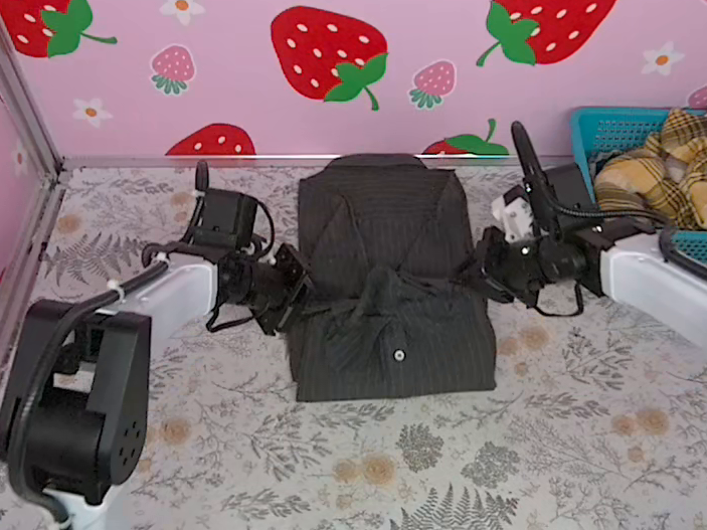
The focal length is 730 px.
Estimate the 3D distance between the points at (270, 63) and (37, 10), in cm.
33.7
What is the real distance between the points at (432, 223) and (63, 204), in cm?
59.4
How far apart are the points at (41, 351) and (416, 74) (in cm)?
76.8
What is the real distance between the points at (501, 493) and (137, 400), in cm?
50.7
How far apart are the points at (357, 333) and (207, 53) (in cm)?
49.0
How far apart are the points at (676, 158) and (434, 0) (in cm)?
43.4
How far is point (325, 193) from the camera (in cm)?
117.5
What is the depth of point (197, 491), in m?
0.888
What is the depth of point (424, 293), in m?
0.935
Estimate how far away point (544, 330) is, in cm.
103.0
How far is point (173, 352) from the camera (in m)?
1.006
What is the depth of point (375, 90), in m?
1.169
